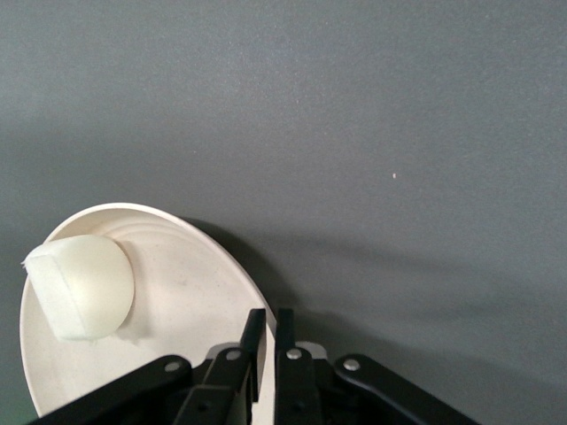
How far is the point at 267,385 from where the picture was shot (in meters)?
0.185

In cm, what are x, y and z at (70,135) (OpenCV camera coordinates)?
(-14.8, -5.4, 23.4)

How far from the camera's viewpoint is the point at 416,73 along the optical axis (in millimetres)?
156

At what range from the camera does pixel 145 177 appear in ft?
0.704

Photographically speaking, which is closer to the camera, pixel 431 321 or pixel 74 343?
pixel 431 321

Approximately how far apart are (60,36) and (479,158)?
0.266 m

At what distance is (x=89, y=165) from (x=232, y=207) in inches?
4.43

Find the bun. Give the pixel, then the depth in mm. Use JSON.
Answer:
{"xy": [84, 285], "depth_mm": 181}

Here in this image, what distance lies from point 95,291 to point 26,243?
12.3cm

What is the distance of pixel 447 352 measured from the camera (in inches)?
6.43

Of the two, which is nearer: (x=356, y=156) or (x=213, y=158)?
(x=356, y=156)

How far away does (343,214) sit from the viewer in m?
0.174

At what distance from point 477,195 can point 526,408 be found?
99 millimetres

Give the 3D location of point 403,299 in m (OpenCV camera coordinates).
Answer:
(0.058, 0.042, 0.168)

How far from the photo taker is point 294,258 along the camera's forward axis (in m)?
0.186

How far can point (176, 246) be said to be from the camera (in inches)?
7.63

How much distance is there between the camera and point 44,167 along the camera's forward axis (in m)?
0.245

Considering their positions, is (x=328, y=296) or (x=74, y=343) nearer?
(x=328, y=296)
